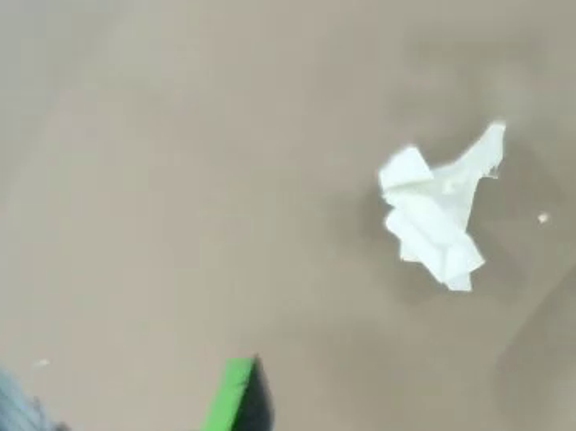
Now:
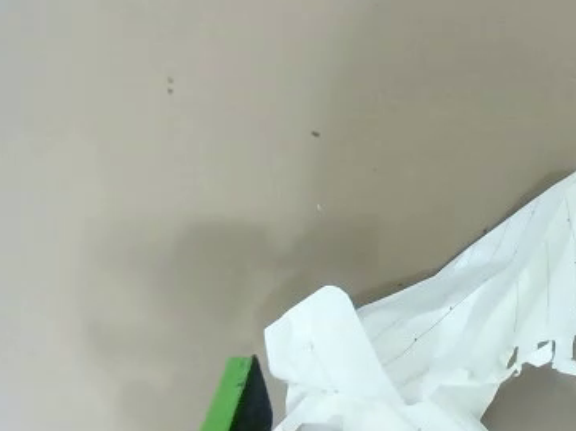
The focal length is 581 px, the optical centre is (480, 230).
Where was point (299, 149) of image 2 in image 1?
[392, 122]
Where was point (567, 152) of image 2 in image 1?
[487, 123]
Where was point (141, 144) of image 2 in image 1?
[326, 119]
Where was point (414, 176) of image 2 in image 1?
[433, 133]
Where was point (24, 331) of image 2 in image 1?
[211, 227]
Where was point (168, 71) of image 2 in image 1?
[345, 90]
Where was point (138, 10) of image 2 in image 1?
[337, 66]
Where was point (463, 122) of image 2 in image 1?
[451, 112]
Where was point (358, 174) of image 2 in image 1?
[413, 132]
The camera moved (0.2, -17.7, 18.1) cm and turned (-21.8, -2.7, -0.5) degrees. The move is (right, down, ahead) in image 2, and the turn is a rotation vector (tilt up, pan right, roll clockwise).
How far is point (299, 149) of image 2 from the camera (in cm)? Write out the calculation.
In image 1: (392, 122)
Lens distortion: too large to triangulate
Estimated depth ≈ 12.5 cm
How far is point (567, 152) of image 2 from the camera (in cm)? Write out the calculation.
In image 1: (487, 123)
Lens distortion: small
With the camera's turn undone = (487, 123) rotated by (21.8, 2.7, 0.5) degrees = (520, -137)
Parallax in y = -137 - 152 = -289 px
Pixels from centre = -137 - 230 = -367 px
Depth = (focal length * move down - pixels from centre * move ahead) / parallax = (581 * (-17.7) - (-367) * 18.1) / (-289) = (-10283.7 - (-6642.7)) / (-289) = -3641 / (-289) = 12.6 cm
